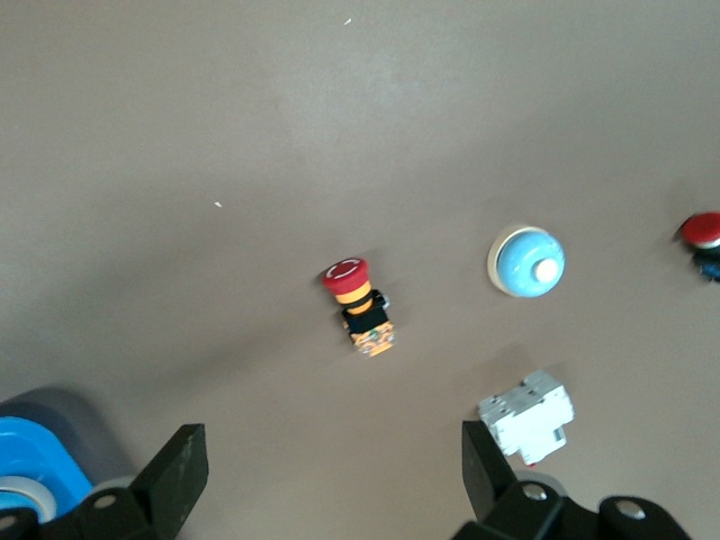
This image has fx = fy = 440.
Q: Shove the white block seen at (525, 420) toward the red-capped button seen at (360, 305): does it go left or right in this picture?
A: left
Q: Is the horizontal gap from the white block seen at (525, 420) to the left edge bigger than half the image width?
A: yes
